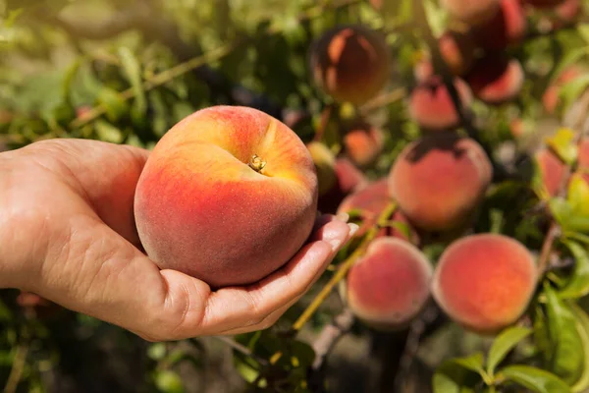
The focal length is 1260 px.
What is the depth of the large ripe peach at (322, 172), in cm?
88.9
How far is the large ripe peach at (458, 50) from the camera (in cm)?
93.2
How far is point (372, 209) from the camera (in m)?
0.908
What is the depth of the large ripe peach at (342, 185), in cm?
94.2
